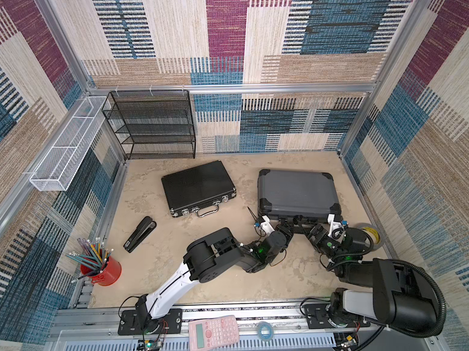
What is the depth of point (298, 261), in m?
0.875
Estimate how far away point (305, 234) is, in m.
0.808
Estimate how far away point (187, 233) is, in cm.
95.1
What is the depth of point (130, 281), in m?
0.837
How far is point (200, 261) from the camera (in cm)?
56.1
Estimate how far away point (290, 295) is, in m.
0.800
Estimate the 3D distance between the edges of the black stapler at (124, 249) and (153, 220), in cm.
14.7
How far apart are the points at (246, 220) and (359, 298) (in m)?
0.484
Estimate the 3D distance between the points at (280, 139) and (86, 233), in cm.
100.4
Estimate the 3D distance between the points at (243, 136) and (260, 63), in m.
0.381
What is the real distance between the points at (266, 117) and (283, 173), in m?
0.294
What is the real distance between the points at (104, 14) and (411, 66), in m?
1.058
